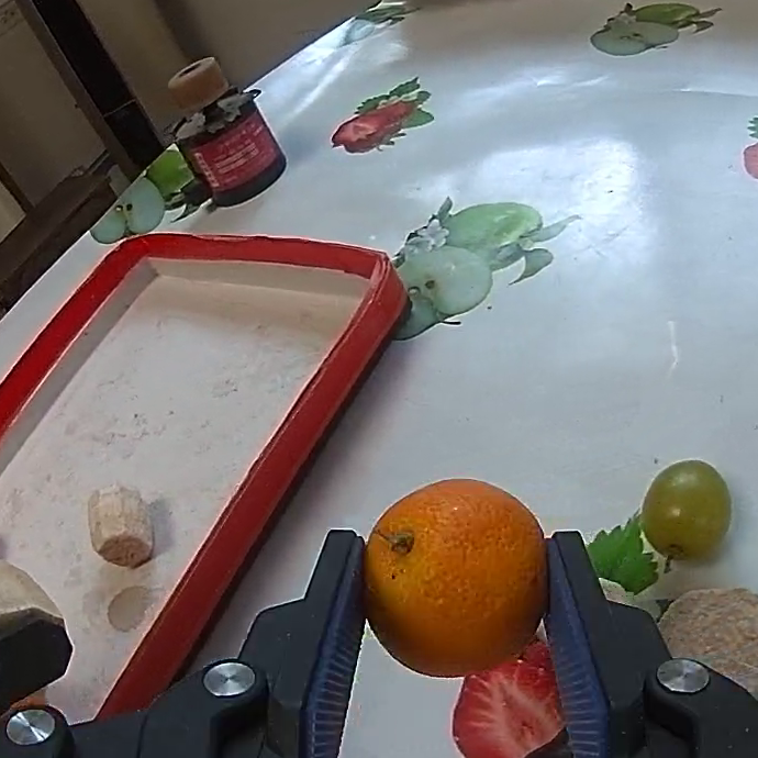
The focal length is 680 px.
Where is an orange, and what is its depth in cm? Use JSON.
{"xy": [455, 576], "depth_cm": 10.5}
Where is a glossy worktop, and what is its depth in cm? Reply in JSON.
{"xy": [651, 192], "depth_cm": 29.0}
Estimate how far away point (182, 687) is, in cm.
7.4
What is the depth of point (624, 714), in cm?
7.2
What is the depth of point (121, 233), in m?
0.424
